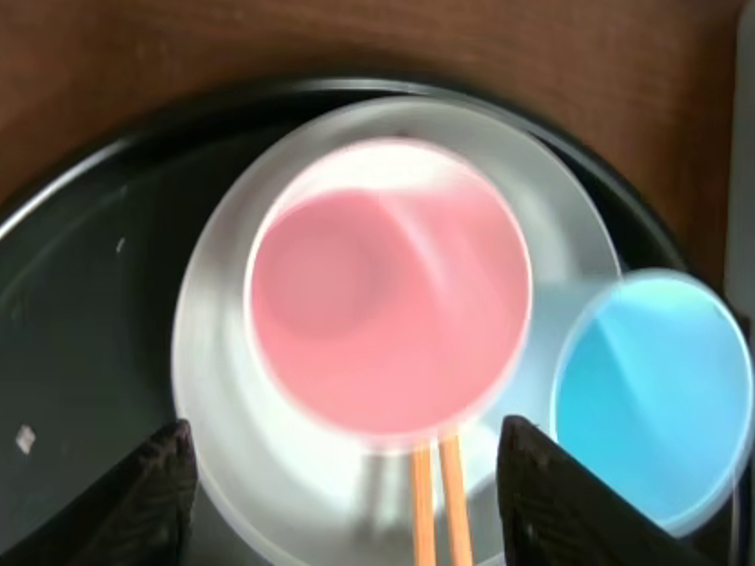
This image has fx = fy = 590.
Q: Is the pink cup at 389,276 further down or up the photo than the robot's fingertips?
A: up
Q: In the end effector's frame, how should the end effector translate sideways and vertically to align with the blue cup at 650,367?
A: 0.105 m right, then 0.057 m down
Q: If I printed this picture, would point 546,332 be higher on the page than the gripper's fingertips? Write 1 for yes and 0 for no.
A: 1
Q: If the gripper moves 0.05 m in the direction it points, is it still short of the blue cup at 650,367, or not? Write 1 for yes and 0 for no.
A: 1
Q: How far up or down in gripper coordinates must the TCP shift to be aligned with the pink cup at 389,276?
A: 0.041 m down
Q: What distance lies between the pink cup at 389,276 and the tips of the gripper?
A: about 0.135 m
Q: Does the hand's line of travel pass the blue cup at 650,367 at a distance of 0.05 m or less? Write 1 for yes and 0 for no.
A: 0
